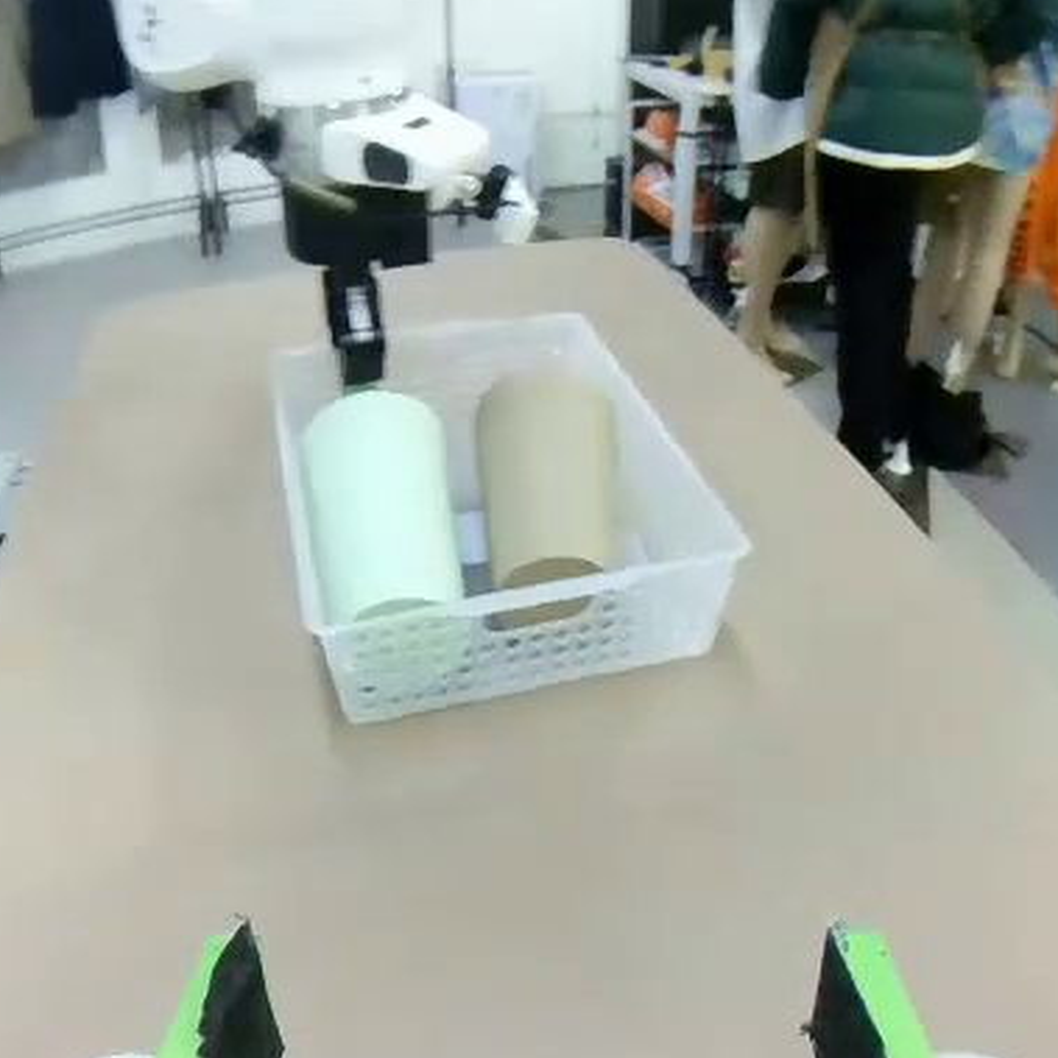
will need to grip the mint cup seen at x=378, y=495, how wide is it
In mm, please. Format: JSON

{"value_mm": 75}

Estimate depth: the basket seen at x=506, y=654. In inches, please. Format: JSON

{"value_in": 19.1}

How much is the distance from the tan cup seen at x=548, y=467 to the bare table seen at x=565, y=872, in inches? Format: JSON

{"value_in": 8.2}

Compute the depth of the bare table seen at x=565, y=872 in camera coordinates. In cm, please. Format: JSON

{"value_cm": 42.7}

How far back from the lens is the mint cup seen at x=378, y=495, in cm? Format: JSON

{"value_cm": 50.0}

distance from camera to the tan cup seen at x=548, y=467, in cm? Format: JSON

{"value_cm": 51.5}

